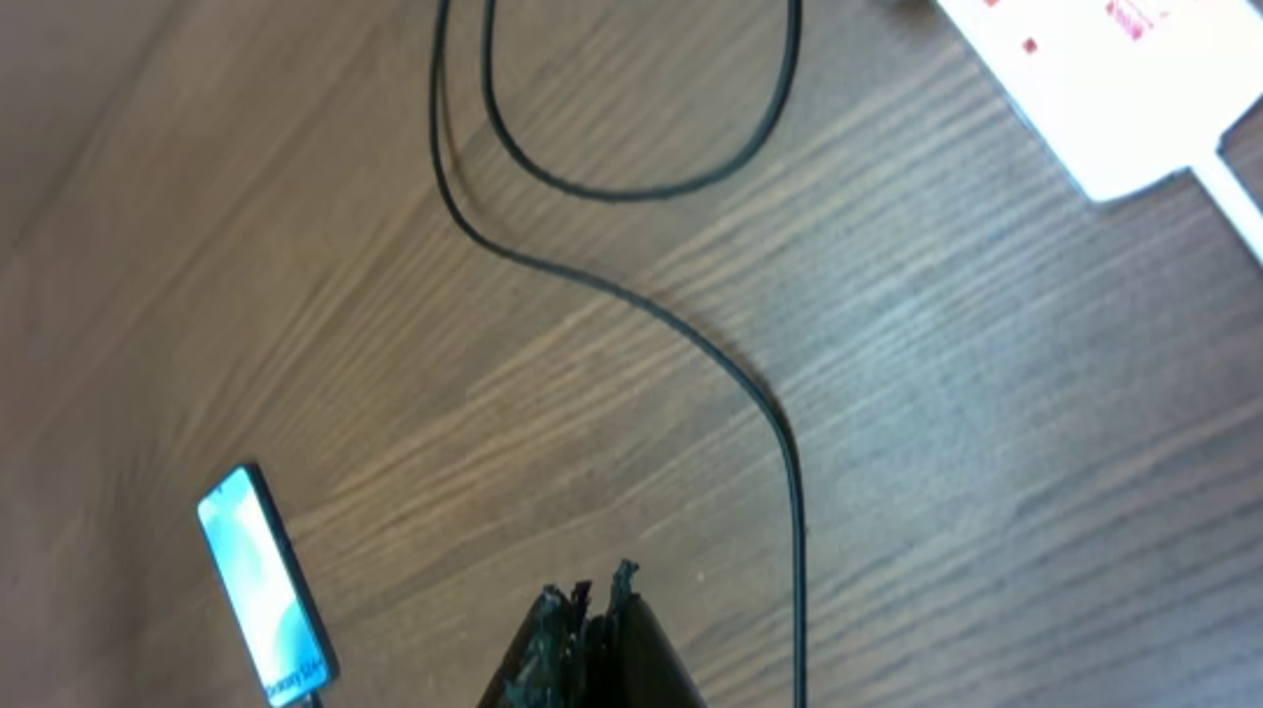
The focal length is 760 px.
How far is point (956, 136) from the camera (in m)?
0.29
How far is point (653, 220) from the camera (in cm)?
36.2
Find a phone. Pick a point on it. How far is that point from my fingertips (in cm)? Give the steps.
Where the fingertips would meet: pixel (607, 635), depth ≈ 9.5 cm
Phone: pixel (276, 613), depth ≈ 50.8 cm
Forward = object depth - fingertip depth = 50.8 - 9.5 = 41.3 cm
Right of the fingertips ≈ -22.4 cm
Down from the fingertips ≈ 13.8 cm
Total distance = sqrt(forward^2 + right^2 + down^2) = sqrt(41.3^2 + (-22.4)^2 + 13.8^2) = 49.0 cm
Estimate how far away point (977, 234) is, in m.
0.29
